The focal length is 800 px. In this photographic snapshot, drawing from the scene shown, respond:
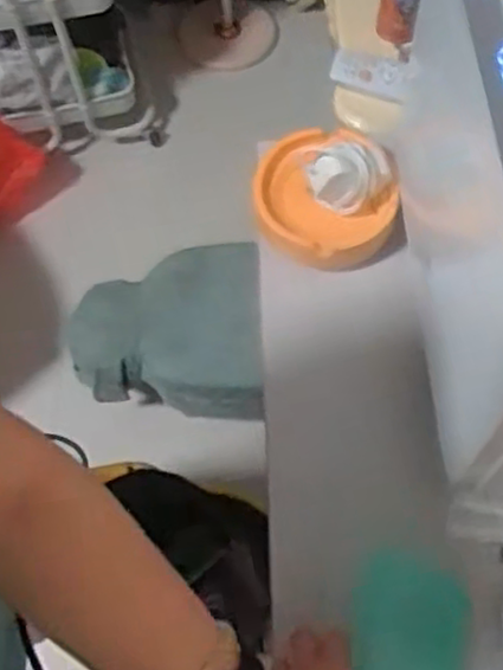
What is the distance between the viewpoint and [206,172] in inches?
64.79

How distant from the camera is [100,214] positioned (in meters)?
1.700

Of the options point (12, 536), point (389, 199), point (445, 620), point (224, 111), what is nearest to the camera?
point (12, 536)

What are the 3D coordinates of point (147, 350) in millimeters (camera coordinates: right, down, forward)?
(-152, 18, 1206)

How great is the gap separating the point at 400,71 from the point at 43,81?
30.95 inches

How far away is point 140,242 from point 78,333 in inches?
21.47

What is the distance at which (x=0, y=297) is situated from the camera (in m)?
1.460

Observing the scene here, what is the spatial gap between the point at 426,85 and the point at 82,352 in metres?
0.666

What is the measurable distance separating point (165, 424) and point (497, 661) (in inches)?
33.90

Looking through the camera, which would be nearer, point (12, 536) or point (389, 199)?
point (12, 536)

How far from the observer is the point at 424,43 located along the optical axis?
80.1 cm

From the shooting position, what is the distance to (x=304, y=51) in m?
1.674

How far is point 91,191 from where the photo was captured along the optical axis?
1.671 metres

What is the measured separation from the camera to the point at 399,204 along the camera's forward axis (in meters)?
0.738

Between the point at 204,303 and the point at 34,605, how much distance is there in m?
0.770

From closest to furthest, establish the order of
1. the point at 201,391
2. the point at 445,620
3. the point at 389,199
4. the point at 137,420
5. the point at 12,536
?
1. the point at 12,536
2. the point at 445,620
3. the point at 389,199
4. the point at 201,391
5. the point at 137,420

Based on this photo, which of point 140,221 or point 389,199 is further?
point 140,221

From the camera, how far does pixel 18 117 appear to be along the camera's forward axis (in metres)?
1.444

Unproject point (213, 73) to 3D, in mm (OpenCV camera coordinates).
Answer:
(-82, -565, 1665)

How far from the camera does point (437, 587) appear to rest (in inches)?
24.03

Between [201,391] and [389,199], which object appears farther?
[201,391]

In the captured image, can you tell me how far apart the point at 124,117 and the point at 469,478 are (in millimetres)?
1178

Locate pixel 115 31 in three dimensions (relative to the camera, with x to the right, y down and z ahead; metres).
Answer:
(-0.288, -0.642, 1.627)
